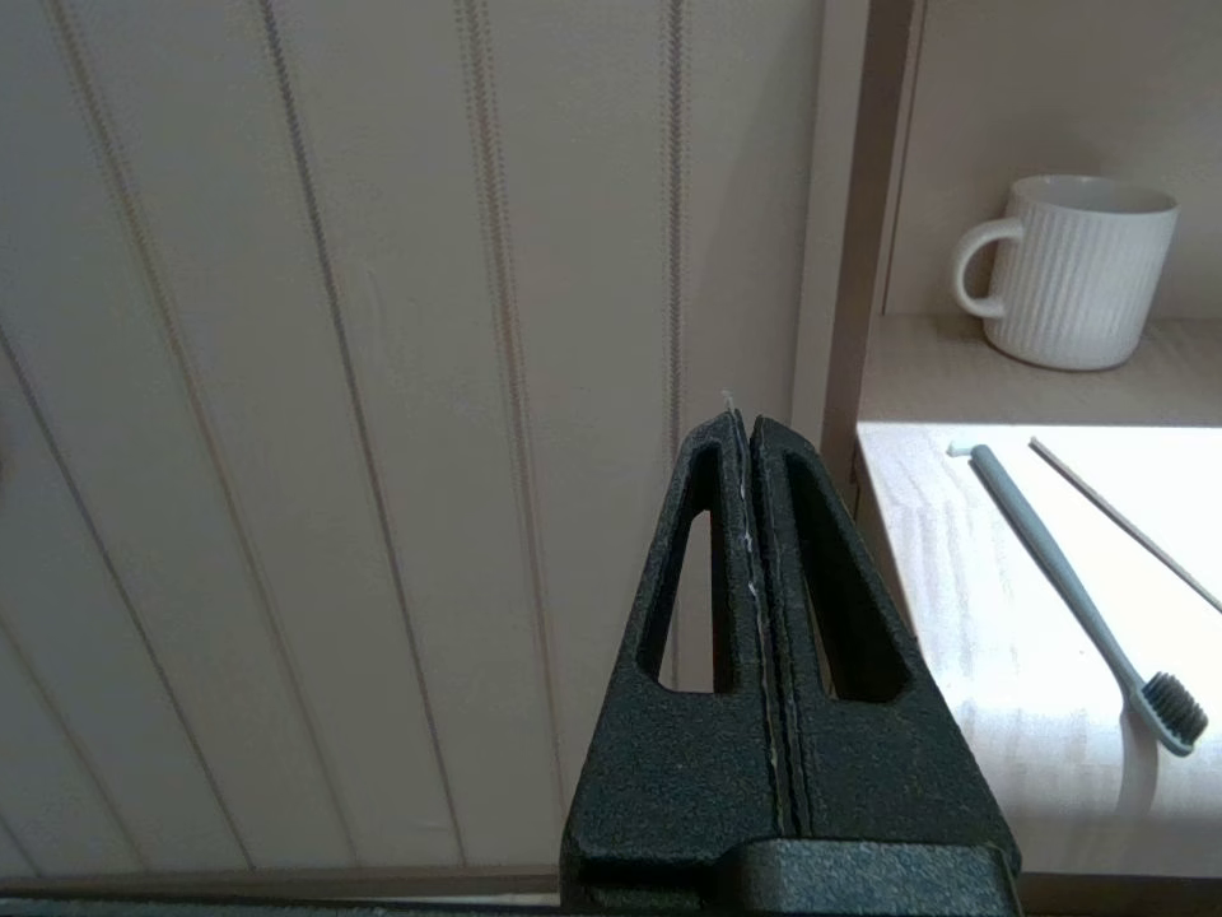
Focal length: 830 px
- Determine whether the white ribbed mug is wider than 20 cm. Write 1 for yes and 0 for no.
= 0
- How far would I have to move to get from the white ribbed mug at column 1082, row 233 to the grey toothbrush at column 1166, row 708 in a straight line in cm?
= 28.6
- Which is farther from the spot the photo was taken from, the white ribbed mug or the grey toothbrush at column 1166, row 708?
= white ribbed mug
